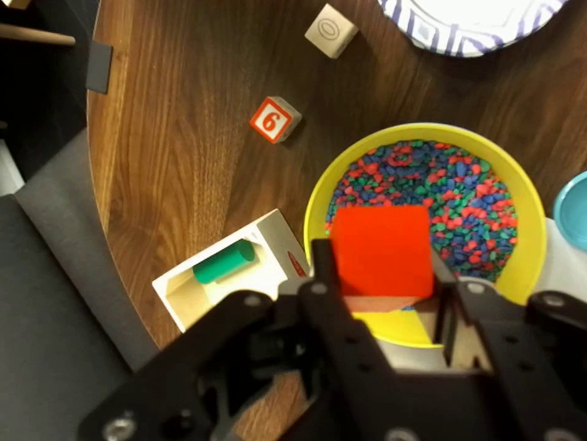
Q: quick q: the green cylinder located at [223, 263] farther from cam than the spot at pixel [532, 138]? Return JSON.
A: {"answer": true}
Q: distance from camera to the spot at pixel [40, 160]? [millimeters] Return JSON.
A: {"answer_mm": 1759}
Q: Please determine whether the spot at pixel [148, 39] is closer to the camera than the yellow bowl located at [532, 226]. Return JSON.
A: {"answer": false}
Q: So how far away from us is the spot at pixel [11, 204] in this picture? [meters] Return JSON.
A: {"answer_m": 1.410}
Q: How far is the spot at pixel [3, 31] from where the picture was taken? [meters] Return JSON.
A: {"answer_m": 1.385}
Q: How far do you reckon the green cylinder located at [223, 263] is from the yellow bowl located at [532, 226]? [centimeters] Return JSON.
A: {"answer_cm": 27.4}
